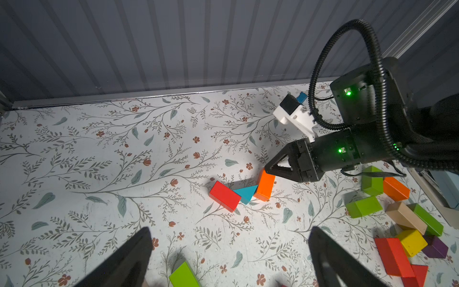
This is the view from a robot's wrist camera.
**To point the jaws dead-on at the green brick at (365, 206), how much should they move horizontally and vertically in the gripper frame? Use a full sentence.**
It's 29.7 centimeters to the right and 18.4 centimeters down in the gripper's frame.

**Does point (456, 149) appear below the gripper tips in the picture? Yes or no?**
No.

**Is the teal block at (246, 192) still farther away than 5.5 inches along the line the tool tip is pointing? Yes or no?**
Yes.

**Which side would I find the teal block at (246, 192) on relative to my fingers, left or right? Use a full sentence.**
The teal block at (246, 192) is positioned to the gripper's right.

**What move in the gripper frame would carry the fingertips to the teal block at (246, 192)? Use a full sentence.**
It's 3.4 centimeters to the right, 14.1 centimeters down and 18.4 centimeters forward.

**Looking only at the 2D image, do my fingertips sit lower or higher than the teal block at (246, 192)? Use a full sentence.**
In the 2D image, the fingertips appear lower than the teal block at (246, 192).

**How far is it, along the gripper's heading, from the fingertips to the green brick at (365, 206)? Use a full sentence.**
Ignoring sideways offset, the green brick at (365, 206) is ahead of the fingertips along the gripper's axis by 19.0 centimeters.

